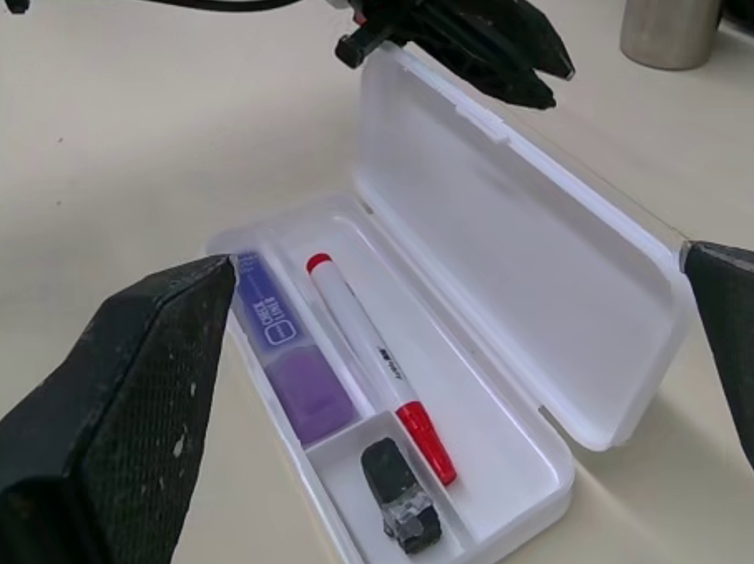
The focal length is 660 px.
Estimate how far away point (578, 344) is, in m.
0.250
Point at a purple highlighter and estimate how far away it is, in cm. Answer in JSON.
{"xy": [316, 403], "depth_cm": 27.5}
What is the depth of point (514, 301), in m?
0.279
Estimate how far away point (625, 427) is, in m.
0.241
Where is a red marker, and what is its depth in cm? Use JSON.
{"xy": [334, 291], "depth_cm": 32.6}
